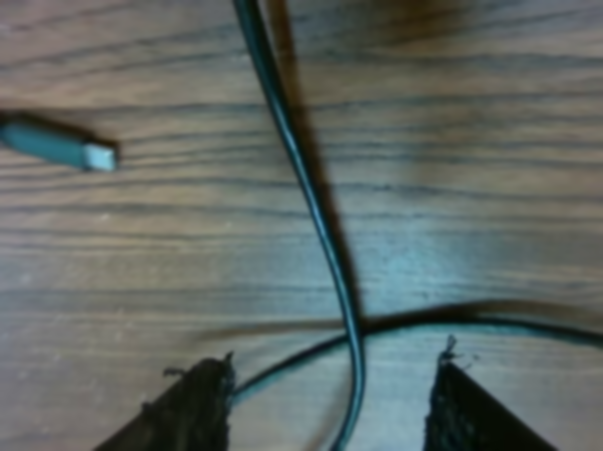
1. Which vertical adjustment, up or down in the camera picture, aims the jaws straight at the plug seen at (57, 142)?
Up
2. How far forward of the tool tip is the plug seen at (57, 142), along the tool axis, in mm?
Approximately 44 millimeters
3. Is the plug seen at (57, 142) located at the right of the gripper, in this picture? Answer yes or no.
No
